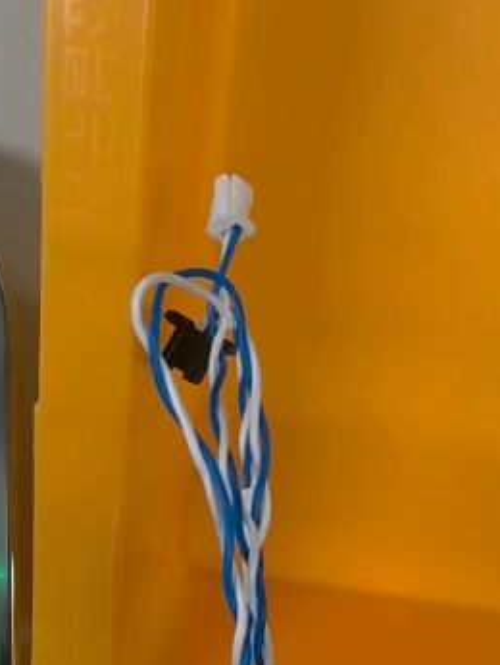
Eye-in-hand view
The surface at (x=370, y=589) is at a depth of 8 inches.
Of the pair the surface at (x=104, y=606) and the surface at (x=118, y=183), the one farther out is the surface at (x=104, y=606).
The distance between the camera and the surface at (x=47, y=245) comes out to 5 inches.
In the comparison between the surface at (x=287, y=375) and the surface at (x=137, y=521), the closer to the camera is the surface at (x=137, y=521).
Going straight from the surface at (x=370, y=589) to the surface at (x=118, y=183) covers 5 inches.
